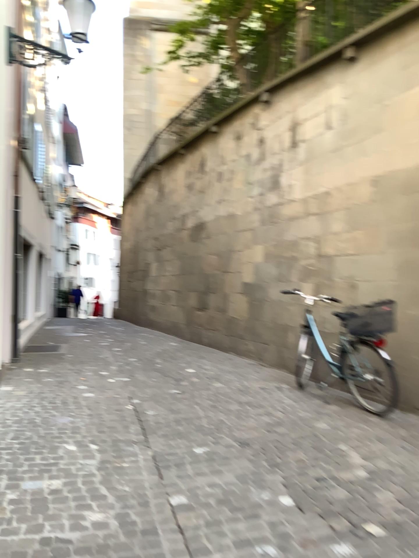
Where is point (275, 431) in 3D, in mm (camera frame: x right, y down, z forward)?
(556, 1331, 3883)

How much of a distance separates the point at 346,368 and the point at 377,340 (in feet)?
1.67

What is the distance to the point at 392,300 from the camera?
4.57m

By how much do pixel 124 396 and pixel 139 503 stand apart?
7.65ft

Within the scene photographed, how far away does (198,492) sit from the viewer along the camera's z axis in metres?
2.81

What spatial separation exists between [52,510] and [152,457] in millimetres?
948

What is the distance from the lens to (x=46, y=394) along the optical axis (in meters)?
4.77

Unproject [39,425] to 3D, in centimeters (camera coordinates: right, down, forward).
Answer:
(-141, 127, 387)

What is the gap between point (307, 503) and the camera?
2.66 metres

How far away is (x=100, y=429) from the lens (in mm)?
3895

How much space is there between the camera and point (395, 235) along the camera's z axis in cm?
459

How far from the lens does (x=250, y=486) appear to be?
2889mm

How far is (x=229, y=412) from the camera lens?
4.44 meters

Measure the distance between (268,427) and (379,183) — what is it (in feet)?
8.91

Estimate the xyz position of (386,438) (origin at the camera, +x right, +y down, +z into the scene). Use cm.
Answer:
(142, 133, 371)

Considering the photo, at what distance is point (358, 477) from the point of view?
3.00 metres
